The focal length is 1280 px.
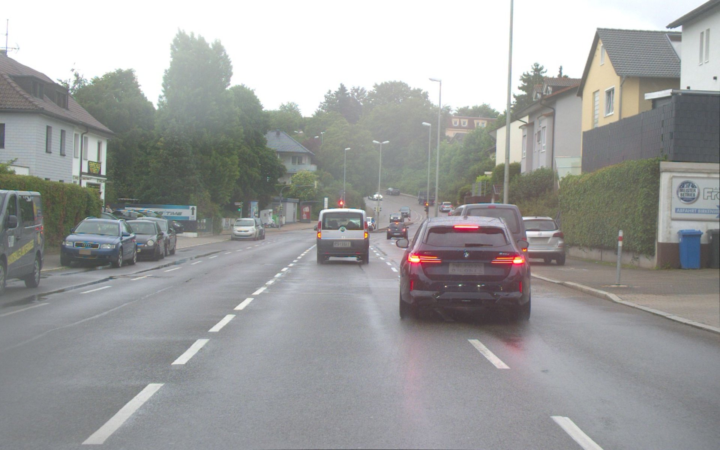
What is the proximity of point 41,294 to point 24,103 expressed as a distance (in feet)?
147

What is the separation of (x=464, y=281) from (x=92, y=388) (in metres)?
7.23

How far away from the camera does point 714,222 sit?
35108 mm

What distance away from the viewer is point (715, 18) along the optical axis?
49.1 m

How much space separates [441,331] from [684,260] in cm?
1944

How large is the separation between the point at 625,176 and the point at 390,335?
23309mm

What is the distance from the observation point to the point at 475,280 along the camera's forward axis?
17488 mm

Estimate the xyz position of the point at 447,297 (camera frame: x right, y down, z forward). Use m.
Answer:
(1.22, 1.04, 17.47)

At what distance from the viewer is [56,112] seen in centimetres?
6688

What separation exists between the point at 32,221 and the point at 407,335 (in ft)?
32.6

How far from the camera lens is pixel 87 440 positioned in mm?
8635

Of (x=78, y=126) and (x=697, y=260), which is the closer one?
(x=697, y=260)

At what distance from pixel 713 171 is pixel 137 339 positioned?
23.5 metres

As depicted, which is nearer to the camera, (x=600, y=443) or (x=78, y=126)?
(x=600, y=443)

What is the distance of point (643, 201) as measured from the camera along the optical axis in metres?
37.4

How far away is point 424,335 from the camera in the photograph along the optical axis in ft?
57.2

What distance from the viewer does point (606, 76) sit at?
71202 millimetres

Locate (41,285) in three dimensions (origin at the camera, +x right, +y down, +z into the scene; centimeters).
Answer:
(-636, 130, 2580)

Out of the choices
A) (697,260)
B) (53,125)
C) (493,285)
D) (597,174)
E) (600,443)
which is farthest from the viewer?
(53,125)

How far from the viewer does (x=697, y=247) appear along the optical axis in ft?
113

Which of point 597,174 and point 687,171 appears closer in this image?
point 687,171

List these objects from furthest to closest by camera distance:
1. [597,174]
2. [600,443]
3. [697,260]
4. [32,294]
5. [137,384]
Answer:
[597,174] > [697,260] > [32,294] > [137,384] > [600,443]

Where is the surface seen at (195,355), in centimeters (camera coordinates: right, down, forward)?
(-176, 146, 1400)
